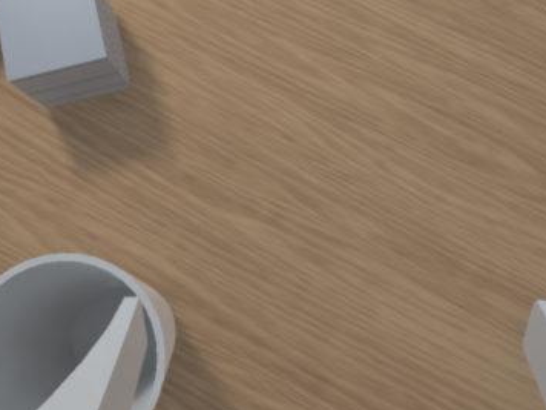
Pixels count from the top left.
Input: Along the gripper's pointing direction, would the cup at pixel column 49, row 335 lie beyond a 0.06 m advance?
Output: Yes
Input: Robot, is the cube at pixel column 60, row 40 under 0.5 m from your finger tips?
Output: Yes
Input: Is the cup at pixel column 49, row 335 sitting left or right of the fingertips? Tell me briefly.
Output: Left for the cup at pixel column 49, row 335.
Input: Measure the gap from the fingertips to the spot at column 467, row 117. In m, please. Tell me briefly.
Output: About 0.245 m from the spot at column 467, row 117.
